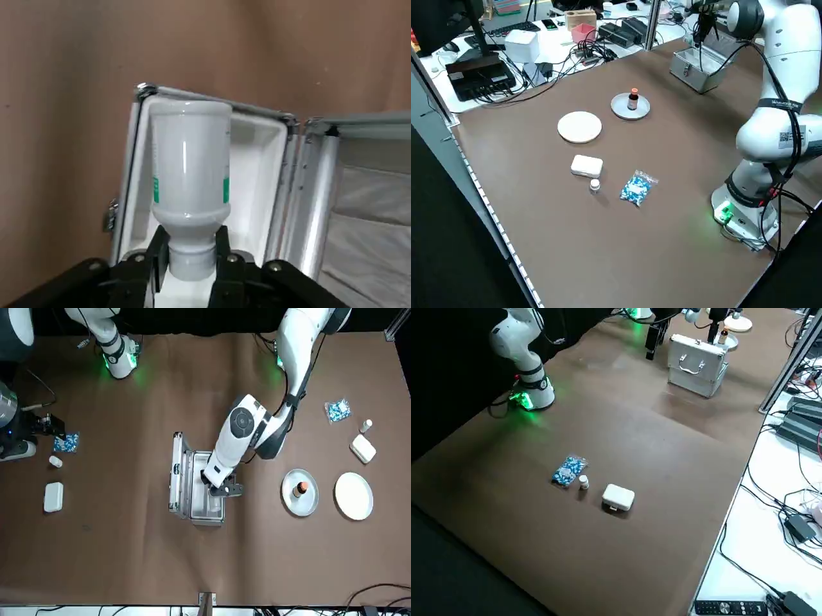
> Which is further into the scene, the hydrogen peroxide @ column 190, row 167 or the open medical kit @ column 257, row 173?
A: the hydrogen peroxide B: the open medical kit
B
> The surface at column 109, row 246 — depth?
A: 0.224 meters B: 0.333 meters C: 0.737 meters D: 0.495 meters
B
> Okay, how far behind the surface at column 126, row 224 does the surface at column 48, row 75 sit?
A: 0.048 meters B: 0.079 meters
B
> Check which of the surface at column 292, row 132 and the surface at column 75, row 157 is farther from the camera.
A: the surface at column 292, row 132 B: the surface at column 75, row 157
B
